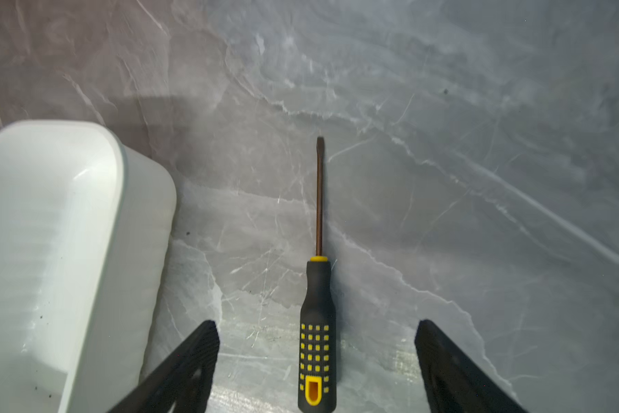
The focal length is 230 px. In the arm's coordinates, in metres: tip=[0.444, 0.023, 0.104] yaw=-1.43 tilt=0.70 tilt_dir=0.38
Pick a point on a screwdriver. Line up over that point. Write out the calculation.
Screwdriver: pixel (318, 399)
Where the gripper would land: (343, 295)
Gap right in the picture ≈ -0.015 m
Gap up in the picture ≈ -0.056 m
Picture right, in the arm's axes = (cos(yaw), sin(yaw)) = (cos(-1.43), sin(-1.43)) = (0.140, -0.990)
Picture up, in the arm's axes = (-sin(yaw), cos(yaw)) = (0.990, 0.140)
Move = gap right × picture right + gap up × picture up = -0.015 × (0.140, -0.990) + (-0.056) × (0.990, 0.140) = (-0.058, 0.007) m
Goal = tip + move = (0.444, 0.023) + (-0.058, 0.007) = (0.386, 0.030) m
Length of the move = √((-0.058)² + 0.007²) = 0.058 m
Lined up already (within 0.02 m)? 0.058 ≥ 0.02, so no
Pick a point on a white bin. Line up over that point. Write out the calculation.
White bin: pixel (86, 198)
Where the gripper would land: (343, 295)
Gap right in the picture ≈ -0.272 m
Gap up in the picture ≈ 0.084 m
Picture right, in the arm's axes = (cos(yaw), sin(yaw)) = (cos(-1.43), sin(-1.43)) = (0.140, -0.990)
Picture up, in the arm's axes = (-sin(yaw), cos(yaw)) = (0.990, 0.140)
Move = gap right × picture right + gap up × picture up = -0.272 × (0.140, -0.990) + 0.084 × (0.990, 0.140) = (0.045, 0.281) m
Goal = tip + move = (0.444, 0.023) + (0.045, 0.281) = (0.489, 0.304) m
Length of the move = √(0.045² + 0.281²) = 0.285 m
Lined up already (within 0.02 m)? 0.285 ≥ 0.02, so no
